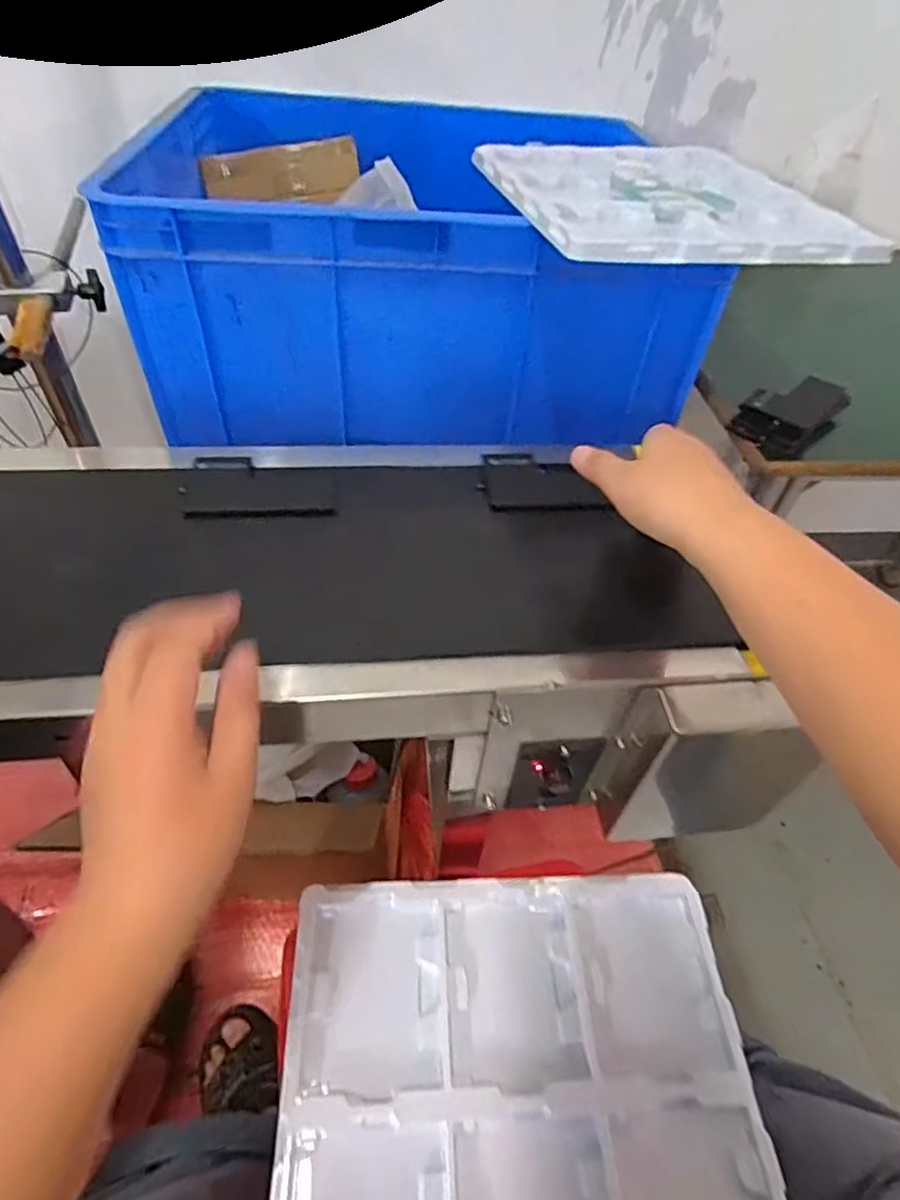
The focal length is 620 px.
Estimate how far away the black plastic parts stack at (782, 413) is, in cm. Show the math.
Edge pixels: (764, 457), (843, 387)
Physical span ≈ 10.7 cm
Span in the image = sqrt((843 - 764)^2 + (457 - 387)^2) = 106 px
Distance from the camera = focal length * physical span / span in the image = 620 * 10.7 / 106 = 62.6 cm
